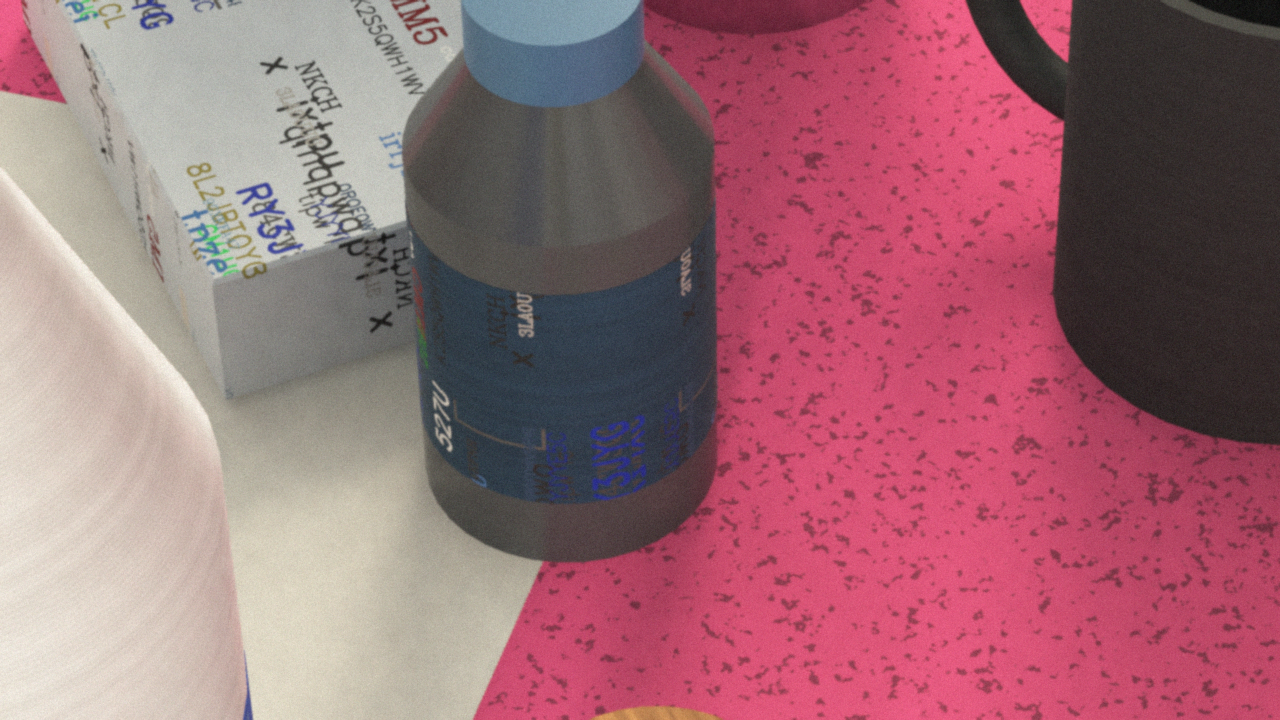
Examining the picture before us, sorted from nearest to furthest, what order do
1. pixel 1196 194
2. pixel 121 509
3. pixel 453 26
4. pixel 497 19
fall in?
pixel 121 509
pixel 497 19
pixel 1196 194
pixel 453 26

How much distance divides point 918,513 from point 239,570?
0.398 ft

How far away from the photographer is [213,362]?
0.788m

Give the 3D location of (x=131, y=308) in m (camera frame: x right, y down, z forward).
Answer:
(-0.096, -0.010, 0.807)

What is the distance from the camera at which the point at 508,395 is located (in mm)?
731

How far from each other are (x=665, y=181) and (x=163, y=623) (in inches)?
8.99

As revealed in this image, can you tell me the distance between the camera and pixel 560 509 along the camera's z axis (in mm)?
748

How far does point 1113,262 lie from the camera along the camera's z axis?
0.766m

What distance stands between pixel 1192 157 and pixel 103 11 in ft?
0.717

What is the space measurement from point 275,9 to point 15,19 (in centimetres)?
7.4

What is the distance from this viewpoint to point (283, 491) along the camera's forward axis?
77.2 cm

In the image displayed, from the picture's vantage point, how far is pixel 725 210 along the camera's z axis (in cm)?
82.4

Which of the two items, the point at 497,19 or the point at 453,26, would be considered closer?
the point at 497,19

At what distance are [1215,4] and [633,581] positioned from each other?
15.8 centimetres

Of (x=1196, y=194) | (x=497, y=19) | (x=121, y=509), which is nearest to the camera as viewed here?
(x=121, y=509)

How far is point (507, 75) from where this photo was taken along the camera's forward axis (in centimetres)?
69.7

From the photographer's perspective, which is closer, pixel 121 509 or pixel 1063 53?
pixel 121 509

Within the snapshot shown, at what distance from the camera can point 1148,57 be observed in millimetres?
729

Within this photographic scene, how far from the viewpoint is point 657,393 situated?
2.414 feet

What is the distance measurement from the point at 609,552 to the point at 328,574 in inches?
1.96

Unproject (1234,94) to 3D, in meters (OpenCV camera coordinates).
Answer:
(0.100, -0.045, 0.722)

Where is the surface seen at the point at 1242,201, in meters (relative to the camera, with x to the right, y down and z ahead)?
(0.104, -0.027, 0.737)
